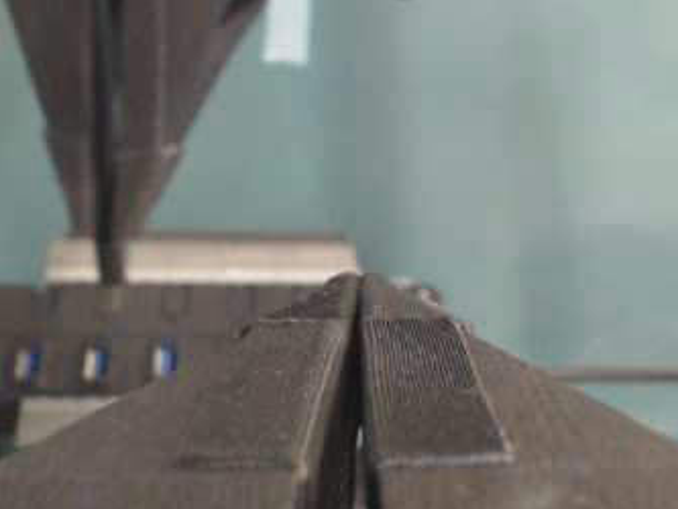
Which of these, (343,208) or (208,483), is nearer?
(208,483)

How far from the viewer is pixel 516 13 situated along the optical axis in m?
0.494

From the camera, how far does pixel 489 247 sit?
16.57 inches

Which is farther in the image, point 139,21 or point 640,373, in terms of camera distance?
point 640,373

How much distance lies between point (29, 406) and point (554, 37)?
248 mm

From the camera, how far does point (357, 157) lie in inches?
17.52

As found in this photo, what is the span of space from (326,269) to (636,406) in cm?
10.1

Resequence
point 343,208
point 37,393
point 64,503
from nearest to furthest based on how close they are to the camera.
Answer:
point 64,503 < point 37,393 < point 343,208

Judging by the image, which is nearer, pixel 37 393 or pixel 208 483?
pixel 208 483

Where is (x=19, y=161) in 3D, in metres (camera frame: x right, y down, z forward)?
(-0.107, -0.031, 0.441)

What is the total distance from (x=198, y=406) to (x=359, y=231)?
32.0cm

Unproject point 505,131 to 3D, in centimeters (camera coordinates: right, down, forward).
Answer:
(5.9, -4.3, 45.4)

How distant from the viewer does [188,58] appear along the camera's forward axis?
28.2 centimetres

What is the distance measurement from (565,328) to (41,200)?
0.175m

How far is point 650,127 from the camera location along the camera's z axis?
45.7cm

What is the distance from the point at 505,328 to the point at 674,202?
8.2 cm

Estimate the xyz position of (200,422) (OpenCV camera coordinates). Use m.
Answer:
(-0.011, 0.013, 0.101)

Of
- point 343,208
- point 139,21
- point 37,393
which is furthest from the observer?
point 343,208

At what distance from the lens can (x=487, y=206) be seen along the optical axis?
432 mm

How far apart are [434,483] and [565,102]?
39.1cm

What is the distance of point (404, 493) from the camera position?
0.086 metres

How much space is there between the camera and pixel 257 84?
0.466 m

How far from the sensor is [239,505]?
0.285 ft
